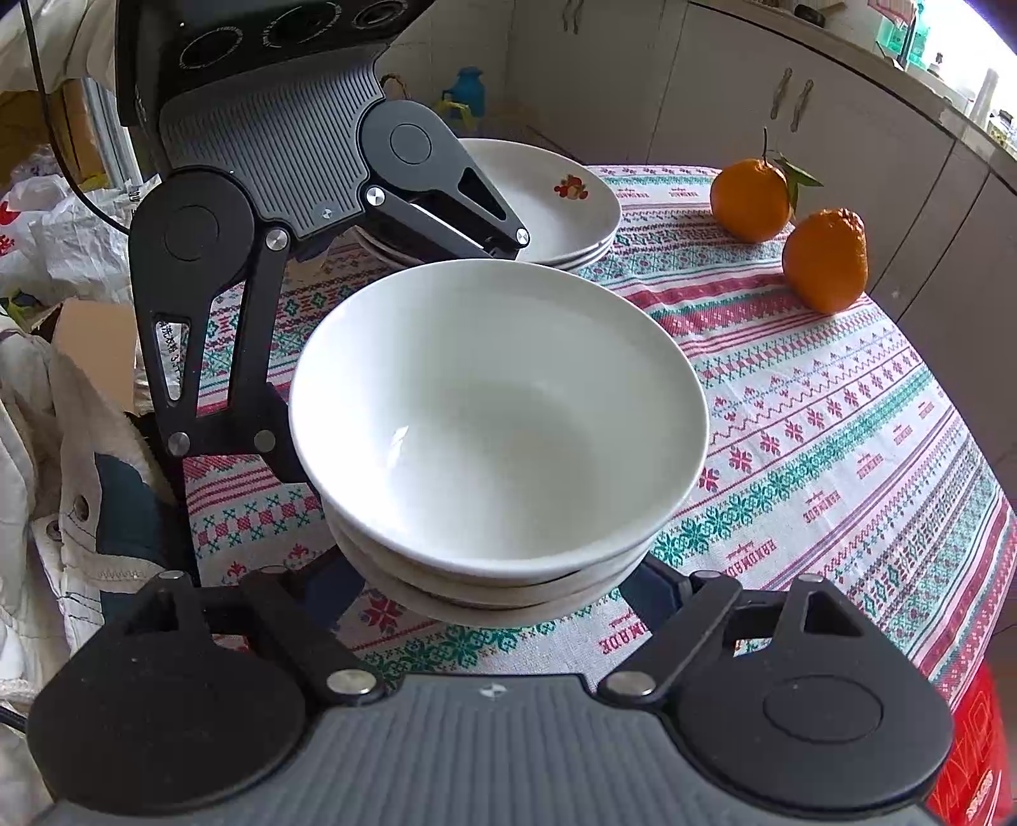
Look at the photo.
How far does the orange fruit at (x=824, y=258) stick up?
It's 8.5 centimeters tall.
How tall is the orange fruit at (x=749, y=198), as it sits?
I'd say 7.1 centimeters.
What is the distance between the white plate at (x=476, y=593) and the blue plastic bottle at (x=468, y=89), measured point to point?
Roughly 178.6 centimeters in a straight line.
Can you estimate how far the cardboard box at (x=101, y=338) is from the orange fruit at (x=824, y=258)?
I'd say 96.6 centimeters.
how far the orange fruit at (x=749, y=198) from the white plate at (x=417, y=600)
I'd say 42.3 centimeters.
